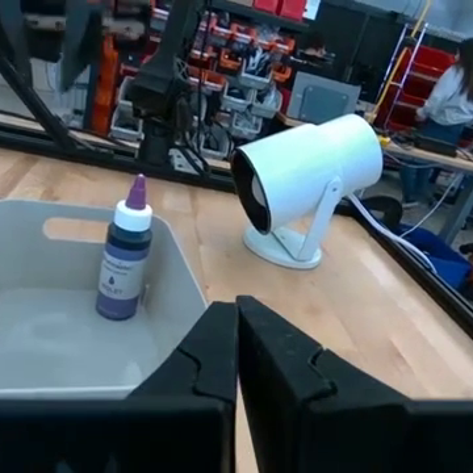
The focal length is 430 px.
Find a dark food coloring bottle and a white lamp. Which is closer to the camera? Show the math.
Dark food coloring bottle: at (126, 247), depth ≈ 31.8 cm
White lamp: at (301, 168), depth ≈ 45.8 cm
Comparison: 31.8 < 45.8
Answer: dark food coloring bottle
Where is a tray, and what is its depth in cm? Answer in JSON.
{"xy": [38, 350], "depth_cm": 30.2}
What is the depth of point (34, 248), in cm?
33.9
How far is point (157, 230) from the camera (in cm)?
34.6
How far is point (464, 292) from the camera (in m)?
2.500
